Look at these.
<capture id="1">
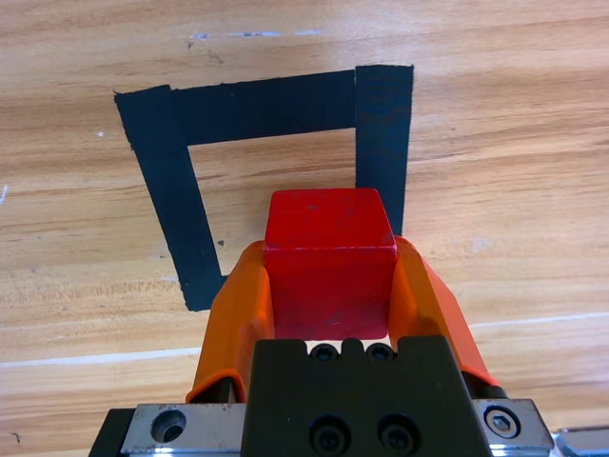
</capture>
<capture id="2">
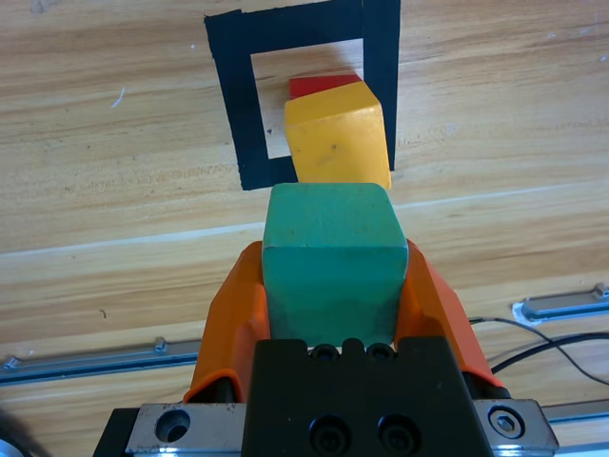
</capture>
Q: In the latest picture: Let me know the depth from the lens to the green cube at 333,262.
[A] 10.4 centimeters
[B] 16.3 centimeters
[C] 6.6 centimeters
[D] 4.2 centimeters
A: [A] 10.4 centimeters
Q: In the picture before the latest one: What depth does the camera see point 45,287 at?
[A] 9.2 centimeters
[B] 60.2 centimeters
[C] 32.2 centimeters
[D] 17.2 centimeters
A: [D] 17.2 centimeters
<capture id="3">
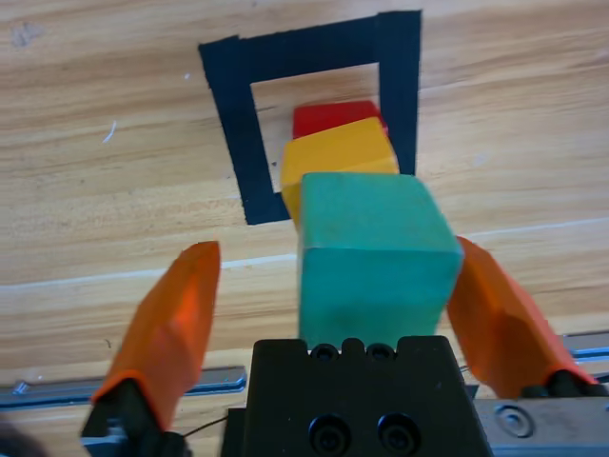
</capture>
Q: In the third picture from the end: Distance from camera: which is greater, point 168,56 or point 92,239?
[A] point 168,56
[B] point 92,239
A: [B] point 92,239
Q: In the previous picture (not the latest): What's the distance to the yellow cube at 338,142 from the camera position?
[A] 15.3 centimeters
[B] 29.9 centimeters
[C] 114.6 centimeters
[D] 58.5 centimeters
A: [A] 15.3 centimeters
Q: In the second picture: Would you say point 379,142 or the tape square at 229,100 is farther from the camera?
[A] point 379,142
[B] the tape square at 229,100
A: [B] the tape square at 229,100
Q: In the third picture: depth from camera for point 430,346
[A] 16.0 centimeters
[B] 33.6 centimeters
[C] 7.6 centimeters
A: [C] 7.6 centimeters
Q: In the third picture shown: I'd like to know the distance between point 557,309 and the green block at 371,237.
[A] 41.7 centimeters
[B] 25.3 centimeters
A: [B] 25.3 centimeters
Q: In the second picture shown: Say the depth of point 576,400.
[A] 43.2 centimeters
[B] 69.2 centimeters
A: [A] 43.2 centimeters
